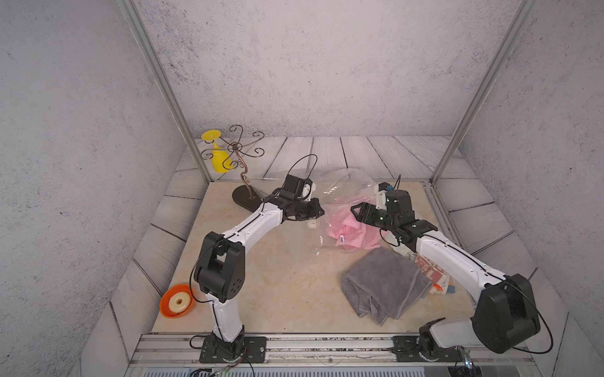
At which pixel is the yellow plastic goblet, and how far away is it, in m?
(220, 158), 0.981 m
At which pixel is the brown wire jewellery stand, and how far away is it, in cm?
(235, 146), 92.0 cm
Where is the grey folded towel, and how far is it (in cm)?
(383, 285), 83.4 cm
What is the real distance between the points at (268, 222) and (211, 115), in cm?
64.3
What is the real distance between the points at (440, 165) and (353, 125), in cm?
50.1
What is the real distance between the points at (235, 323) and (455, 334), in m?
0.55
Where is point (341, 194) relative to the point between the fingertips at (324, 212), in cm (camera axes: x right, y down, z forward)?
7.8, -7.0, 9.9
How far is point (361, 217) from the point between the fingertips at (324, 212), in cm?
16.5
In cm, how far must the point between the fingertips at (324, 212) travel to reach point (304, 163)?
23.3
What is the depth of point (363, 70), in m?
0.87
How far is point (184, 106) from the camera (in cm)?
96.3
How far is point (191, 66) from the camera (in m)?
0.85
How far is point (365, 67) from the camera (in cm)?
86.3
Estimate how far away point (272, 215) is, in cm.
61.8
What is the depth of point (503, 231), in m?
0.84
